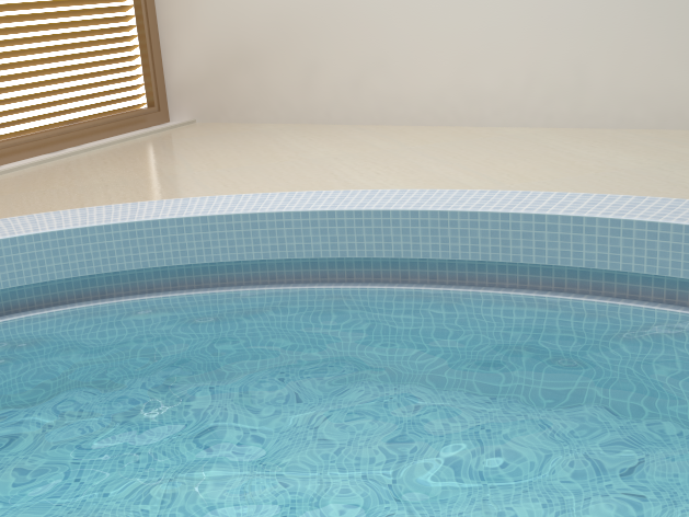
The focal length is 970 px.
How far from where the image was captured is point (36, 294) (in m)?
4.04

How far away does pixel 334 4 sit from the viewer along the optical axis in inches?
254

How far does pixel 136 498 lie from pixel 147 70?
202 inches

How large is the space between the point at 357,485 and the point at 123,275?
6.55ft

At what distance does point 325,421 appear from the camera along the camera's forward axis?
9.27 feet

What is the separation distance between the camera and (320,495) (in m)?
2.42

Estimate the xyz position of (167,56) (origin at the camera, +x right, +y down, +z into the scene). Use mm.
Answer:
(-1279, -1456, 7165)

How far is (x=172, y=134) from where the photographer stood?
6.72 m

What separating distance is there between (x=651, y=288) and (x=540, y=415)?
1.10 metres

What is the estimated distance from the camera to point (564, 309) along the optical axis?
3597 millimetres

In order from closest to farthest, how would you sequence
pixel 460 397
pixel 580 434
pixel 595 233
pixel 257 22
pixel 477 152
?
pixel 580 434 < pixel 460 397 < pixel 595 233 < pixel 477 152 < pixel 257 22

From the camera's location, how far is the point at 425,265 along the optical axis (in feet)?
13.2

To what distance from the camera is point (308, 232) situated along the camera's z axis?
398cm

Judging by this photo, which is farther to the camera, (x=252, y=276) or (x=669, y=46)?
(x=669, y=46)

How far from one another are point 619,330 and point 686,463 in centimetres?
97

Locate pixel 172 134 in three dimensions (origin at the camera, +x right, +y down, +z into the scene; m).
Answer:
(-1.17, -0.84, 6.72)

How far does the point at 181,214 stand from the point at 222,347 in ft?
2.57

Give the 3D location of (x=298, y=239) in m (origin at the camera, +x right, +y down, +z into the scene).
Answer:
(-0.19, -0.08, 3.99)

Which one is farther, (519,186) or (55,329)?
(519,186)

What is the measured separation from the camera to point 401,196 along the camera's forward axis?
4067 mm

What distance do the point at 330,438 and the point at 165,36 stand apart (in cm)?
503

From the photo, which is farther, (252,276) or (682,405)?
(252,276)

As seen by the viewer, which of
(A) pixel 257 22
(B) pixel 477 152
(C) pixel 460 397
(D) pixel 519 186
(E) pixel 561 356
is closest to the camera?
(C) pixel 460 397
